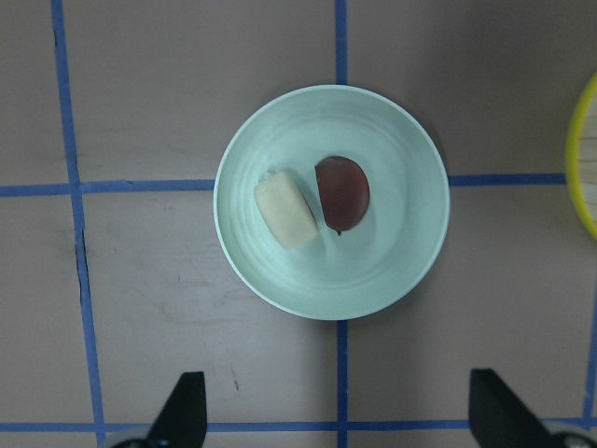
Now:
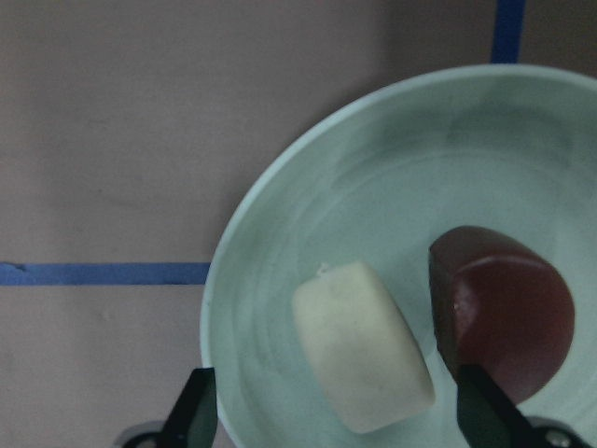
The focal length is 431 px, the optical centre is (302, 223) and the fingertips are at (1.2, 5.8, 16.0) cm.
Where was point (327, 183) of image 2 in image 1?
[269, 138]
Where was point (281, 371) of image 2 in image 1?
[250, 232]
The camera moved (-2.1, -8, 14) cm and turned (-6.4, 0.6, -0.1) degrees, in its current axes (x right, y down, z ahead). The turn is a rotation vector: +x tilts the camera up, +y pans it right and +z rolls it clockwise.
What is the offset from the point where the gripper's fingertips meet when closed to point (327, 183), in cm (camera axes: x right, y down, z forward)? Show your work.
In image 1: (269, 138)
Lens distortion: small
With the camera's turn undone = (269, 138) rotated by (6.4, -0.6, 0.1) degrees = (264, 86)
Parallax in y = 86 - 183 = -97 px
Pixels from centre = 86 - 223 = -137 px
Depth = (focal length * move down - pixels from centre * move ahead) / parallax = (431 * (-8) - (-137) * 14) / (-97) = (-3448 - (-1918)) / (-97) = -1530 / (-97) = 15.8 cm
Right of the camera = (x - centre x) * depth / focal length = (327 - 302) * 15.8 / 431 = 0.9 cm
Down from the camera = (y - centre y) * depth / focal length = (183 - 223) * 15.8 / 431 = -1.5 cm
From the fingertips = (right, down, depth) - fingertips = (0.9, -1.5, 15.8) - (1.2, 5.8, 16.0) = (-0.3, -7.3, -0.2) cm
Would closing now pinch that exact spot? no
